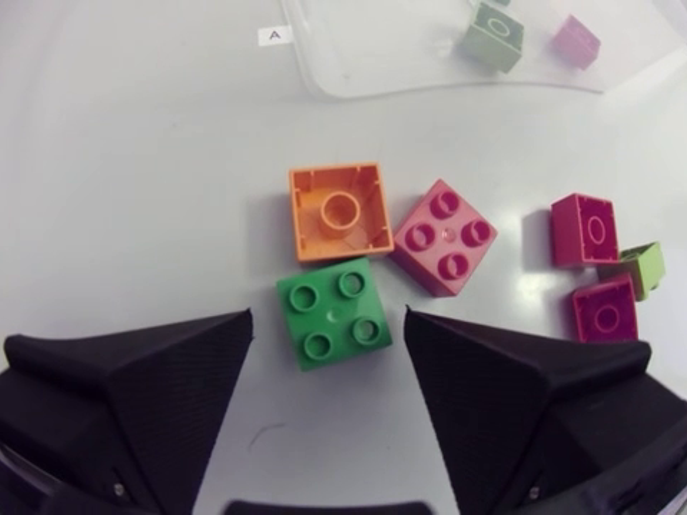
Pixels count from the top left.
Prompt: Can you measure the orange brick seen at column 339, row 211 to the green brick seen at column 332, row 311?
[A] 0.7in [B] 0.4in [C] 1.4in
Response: C

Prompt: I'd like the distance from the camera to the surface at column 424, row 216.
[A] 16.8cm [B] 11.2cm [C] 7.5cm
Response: B

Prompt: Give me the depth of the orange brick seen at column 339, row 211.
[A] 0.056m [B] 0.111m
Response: B

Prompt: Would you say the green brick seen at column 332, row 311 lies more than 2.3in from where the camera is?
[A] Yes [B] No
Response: A

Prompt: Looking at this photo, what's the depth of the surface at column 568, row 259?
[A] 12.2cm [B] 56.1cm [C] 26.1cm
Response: A

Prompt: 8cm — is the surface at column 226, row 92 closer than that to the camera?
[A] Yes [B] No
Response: B

